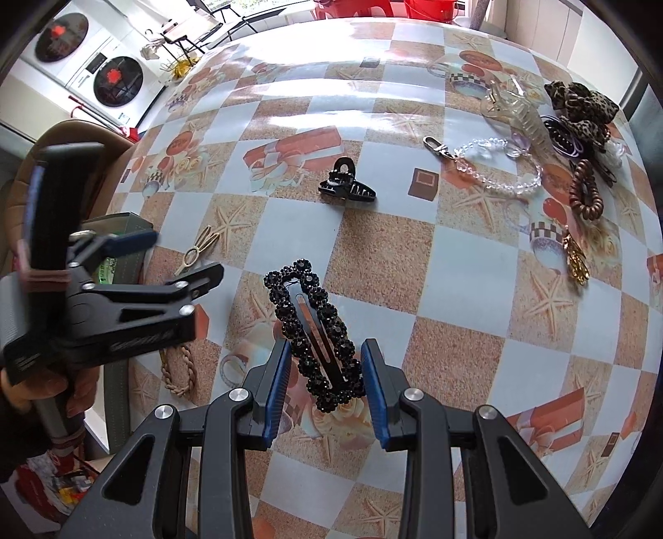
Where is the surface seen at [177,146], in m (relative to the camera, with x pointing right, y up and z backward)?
(-0.197, 0.183, -0.264)

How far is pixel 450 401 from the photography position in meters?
0.140

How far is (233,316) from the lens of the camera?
0.628ft

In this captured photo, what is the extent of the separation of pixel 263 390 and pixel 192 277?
114mm

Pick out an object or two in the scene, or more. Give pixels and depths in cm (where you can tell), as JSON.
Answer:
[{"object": "gold chain", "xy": [576, 259]}, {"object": "clear bead bracelet", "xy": [497, 166]}, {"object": "brown coil tie", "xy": [586, 193]}, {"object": "black beaded snap clip", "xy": [315, 328], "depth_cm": 12.6}]

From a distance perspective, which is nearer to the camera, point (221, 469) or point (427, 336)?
point (221, 469)

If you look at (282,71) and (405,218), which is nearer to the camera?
(405,218)

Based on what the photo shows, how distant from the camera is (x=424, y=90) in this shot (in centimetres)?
18.3

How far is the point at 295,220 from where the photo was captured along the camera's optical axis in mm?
191

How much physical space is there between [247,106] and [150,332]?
0.268m

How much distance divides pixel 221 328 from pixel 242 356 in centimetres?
3.0

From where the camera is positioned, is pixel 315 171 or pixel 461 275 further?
pixel 315 171

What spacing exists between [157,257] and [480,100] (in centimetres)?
37.1

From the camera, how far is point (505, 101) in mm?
135

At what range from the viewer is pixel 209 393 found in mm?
186

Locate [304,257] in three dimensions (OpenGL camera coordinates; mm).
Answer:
(-15, 19, -184)

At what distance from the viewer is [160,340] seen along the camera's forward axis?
114 millimetres

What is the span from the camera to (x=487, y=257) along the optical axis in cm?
14.9
